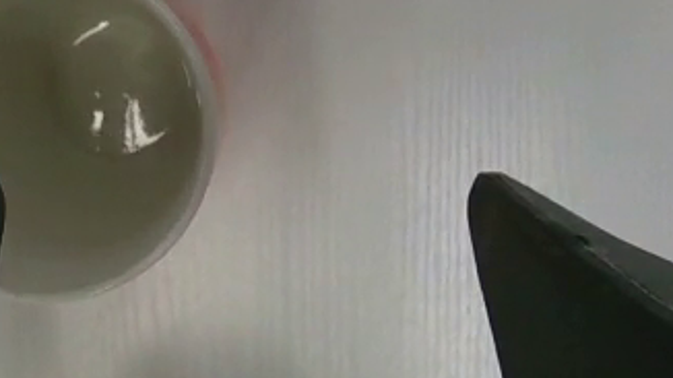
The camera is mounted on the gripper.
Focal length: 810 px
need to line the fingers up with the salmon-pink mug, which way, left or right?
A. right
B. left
B. left
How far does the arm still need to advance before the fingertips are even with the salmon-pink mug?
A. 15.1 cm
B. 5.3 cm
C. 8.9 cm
C. 8.9 cm
